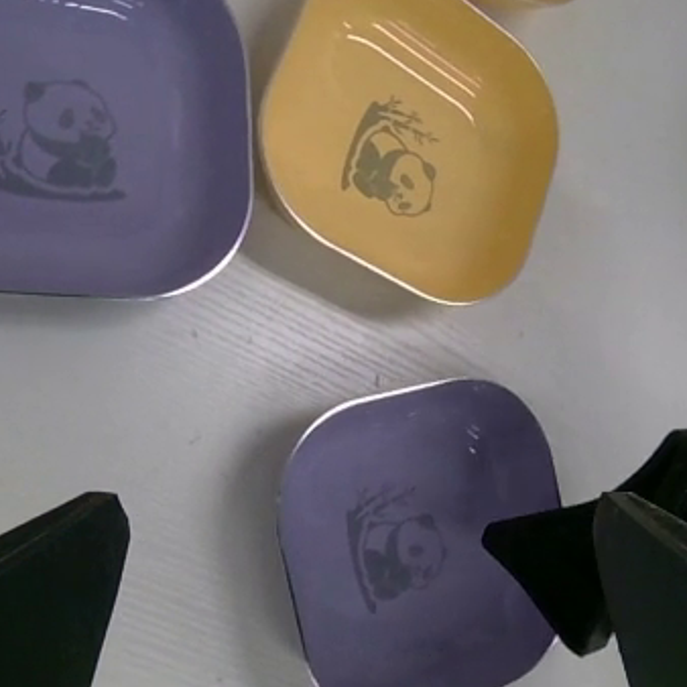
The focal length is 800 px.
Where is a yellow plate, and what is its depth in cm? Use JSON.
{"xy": [407, 116], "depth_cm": 38.3}
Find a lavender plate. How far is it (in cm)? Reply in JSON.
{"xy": [37, 94], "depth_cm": 30.6}
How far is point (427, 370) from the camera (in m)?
0.385
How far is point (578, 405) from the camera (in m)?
0.429
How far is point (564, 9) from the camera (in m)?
0.438
